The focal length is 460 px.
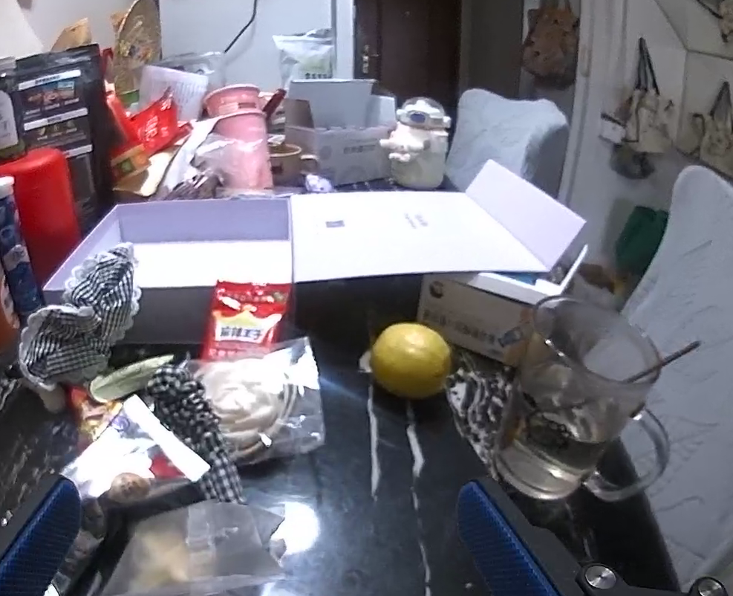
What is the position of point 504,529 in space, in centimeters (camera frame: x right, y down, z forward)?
(3.2, 4.8, 8.7)

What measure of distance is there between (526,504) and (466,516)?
0.193 meters

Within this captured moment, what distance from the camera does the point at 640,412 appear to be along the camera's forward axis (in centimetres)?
22.5

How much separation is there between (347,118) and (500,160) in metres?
0.301

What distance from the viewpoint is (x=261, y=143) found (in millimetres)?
599

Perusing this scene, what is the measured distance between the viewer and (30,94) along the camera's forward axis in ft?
1.316

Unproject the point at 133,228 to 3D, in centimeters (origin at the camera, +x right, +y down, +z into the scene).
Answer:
(-29.1, -9.4, 52.3)

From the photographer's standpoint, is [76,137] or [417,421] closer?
[417,421]

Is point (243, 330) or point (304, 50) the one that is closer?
point (243, 330)

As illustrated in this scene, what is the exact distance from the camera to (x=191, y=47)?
102.3cm

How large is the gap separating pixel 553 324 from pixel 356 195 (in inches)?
13.45

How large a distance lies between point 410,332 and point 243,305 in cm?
12.8

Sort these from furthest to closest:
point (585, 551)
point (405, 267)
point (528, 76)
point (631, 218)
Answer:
point (528, 76) → point (631, 218) → point (405, 267) → point (585, 551)

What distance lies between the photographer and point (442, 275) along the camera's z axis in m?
0.377

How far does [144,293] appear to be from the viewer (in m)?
0.340

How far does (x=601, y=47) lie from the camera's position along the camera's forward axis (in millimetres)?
1625

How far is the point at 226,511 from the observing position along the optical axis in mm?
195

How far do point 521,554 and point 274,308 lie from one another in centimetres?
28.5

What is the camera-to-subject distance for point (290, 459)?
0.279 meters

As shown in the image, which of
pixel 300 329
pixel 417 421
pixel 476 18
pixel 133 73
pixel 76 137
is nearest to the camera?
pixel 417 421

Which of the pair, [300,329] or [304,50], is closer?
[300,329]

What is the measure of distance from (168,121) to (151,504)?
1.902 feet

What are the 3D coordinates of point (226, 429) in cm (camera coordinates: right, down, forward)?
(-8.5, 8.1, 26.4)
